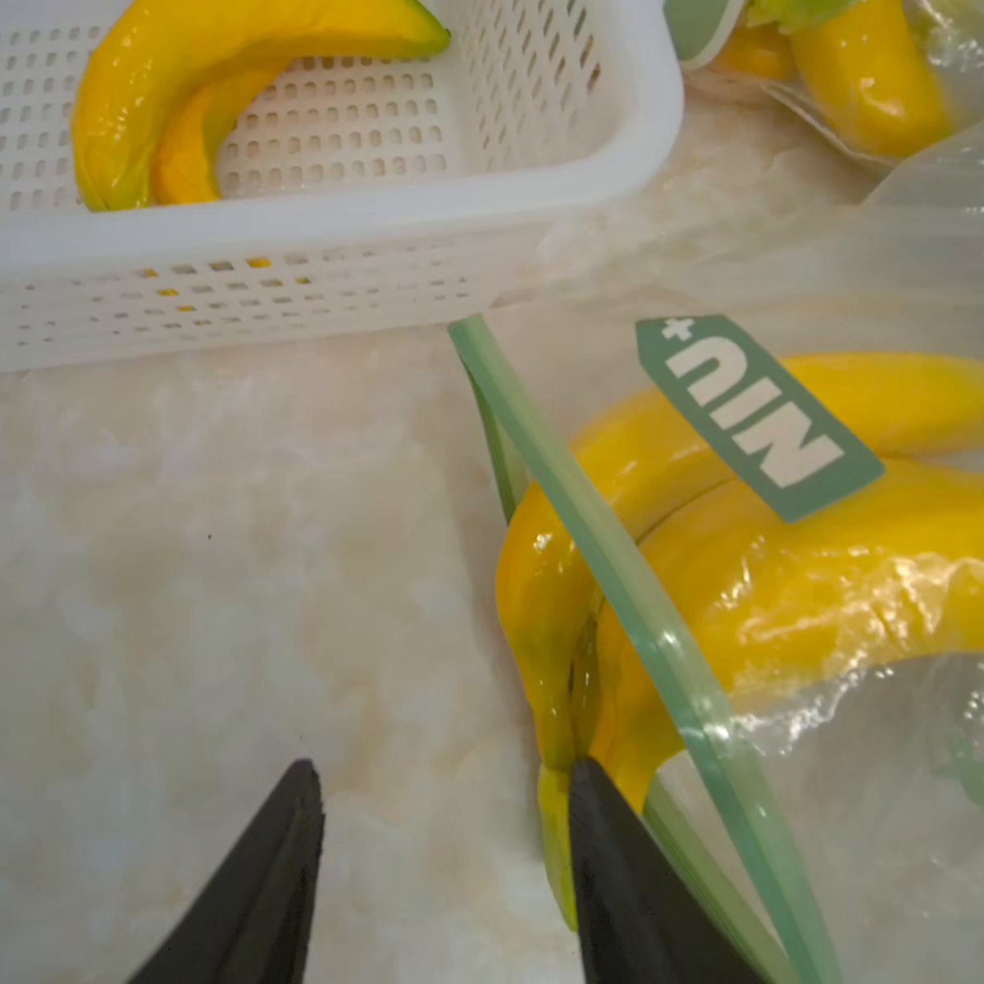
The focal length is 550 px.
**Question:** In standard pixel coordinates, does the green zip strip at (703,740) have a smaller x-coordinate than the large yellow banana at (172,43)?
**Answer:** no

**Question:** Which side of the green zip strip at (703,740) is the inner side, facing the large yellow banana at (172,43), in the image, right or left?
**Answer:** left

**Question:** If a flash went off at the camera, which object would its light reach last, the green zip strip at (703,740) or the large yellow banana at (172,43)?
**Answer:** the large yellow banana

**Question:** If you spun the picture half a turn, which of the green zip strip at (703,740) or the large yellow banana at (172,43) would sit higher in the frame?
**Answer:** the green zip strip

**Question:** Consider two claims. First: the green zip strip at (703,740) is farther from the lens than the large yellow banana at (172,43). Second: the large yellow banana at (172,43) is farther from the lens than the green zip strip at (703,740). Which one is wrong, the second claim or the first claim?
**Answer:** the first claim

